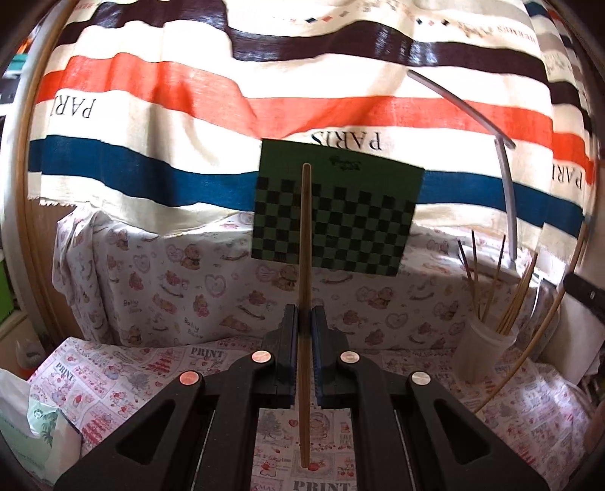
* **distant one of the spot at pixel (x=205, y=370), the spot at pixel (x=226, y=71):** spot at pixel (x=205, y=370)
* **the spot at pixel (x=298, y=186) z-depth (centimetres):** 23
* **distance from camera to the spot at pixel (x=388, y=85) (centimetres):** 29
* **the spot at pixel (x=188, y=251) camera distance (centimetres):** 28
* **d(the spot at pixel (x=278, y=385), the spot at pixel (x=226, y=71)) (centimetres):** 32
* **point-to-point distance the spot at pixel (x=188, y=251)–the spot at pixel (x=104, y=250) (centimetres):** 17
